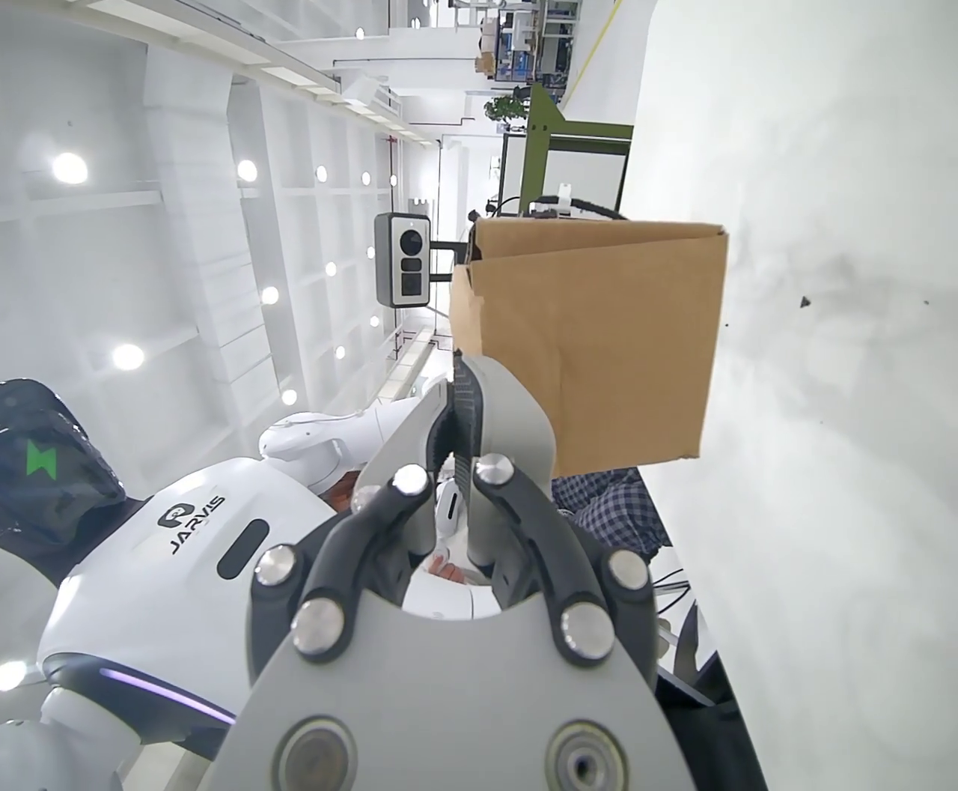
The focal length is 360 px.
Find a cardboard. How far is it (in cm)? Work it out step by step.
Location: (600, 314)
Opposite edges: (581, 473), (590, 221)
Size in the image = √((590 - 581)² + (473 - 221)²) = 252 px
True size ≈ 10.0 cm
Depth = focal length · true size / size in the image = 360 · 10.0 / 252 = 14.3 cm
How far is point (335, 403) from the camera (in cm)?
614.4
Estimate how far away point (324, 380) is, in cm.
585.7
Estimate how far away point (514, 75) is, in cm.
439.9
